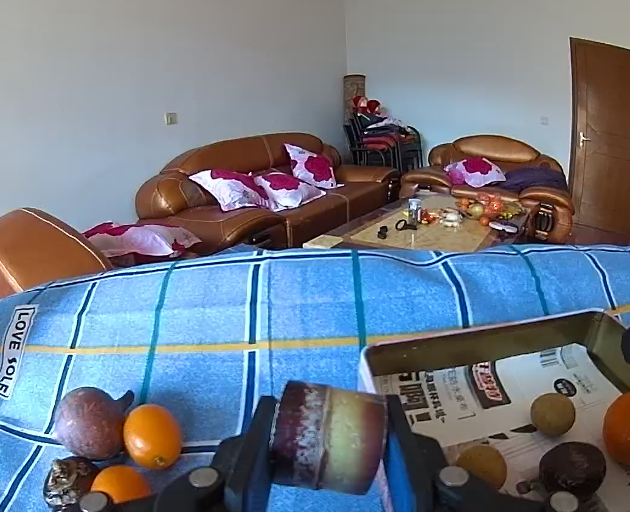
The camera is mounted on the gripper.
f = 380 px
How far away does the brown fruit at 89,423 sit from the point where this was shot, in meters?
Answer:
around 0.16 m
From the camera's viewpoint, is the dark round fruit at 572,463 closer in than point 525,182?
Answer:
yes
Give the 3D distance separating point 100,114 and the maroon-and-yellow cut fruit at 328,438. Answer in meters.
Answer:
around 2.52 m
